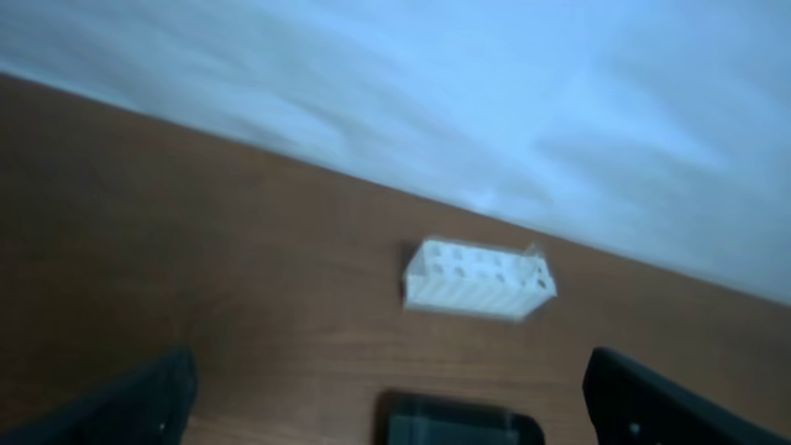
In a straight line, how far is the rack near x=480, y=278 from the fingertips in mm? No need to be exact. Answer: 424
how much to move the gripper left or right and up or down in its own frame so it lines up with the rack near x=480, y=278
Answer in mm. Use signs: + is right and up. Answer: 94, -213
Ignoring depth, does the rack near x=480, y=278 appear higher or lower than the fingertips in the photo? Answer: higher
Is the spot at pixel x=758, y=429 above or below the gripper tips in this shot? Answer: below
